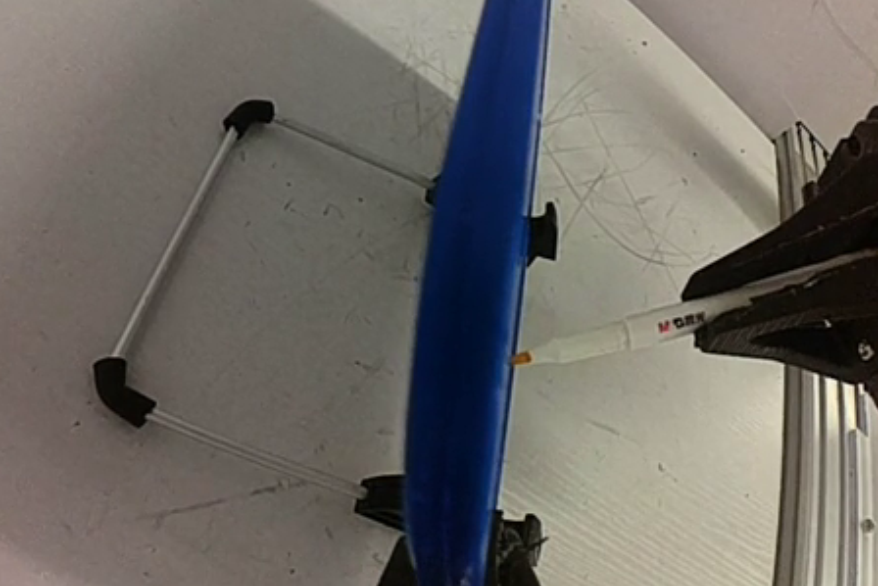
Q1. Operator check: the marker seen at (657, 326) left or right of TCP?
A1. Right.

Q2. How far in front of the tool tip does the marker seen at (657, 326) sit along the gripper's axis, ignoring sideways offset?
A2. 0.101 metres.

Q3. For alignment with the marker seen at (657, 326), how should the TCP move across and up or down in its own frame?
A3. 0.059 metres right, 0.028 metres down.

